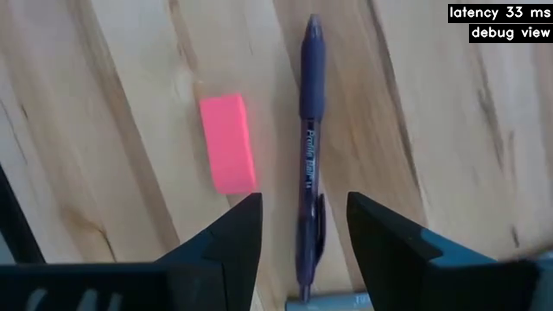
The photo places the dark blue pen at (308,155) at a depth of 13 centimeters.
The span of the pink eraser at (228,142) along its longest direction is 5 centimeters.
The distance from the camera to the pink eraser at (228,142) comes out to 14 centimeters.
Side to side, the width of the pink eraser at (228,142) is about 2 centimeters.
